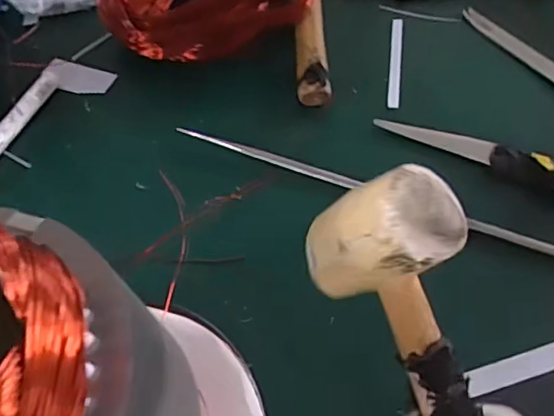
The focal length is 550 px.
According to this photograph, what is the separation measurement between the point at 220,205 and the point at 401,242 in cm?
21.8

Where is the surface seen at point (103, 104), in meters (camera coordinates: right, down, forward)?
(-0.149, -0.089, 0.483)

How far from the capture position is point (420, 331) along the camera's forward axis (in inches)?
8.99

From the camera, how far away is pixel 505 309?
34.5cm

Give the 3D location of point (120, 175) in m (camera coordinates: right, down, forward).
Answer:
(-0.122, -0.026, 0.437)

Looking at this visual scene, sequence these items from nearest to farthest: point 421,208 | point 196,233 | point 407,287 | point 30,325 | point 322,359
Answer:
1. point 30,325
2. point 421,208
3. point 407,287
4. point 322,359
5. point 196,233

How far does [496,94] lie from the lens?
1.441 feet

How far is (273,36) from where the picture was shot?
500 millimetres

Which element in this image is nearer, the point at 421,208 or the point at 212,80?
the point at 421,208

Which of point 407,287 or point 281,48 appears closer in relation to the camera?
point 407,287

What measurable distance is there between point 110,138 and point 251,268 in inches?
6.77

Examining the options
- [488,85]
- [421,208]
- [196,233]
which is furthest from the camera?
[488,85]

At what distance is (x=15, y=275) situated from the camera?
0.187 metres

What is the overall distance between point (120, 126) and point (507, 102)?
0.319 metres

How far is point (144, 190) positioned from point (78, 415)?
258mm

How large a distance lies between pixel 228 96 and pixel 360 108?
116 mm

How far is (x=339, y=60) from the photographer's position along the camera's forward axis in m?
0.465

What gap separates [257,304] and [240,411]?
74mm

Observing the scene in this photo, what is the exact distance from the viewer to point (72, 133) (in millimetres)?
470

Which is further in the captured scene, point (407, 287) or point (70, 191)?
point (70, 191)

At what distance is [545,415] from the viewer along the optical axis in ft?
1.105

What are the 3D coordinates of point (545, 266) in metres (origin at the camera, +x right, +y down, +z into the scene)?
(0.177, 0.039, 0.350)

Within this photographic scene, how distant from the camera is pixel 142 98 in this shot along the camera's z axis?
0.478 m
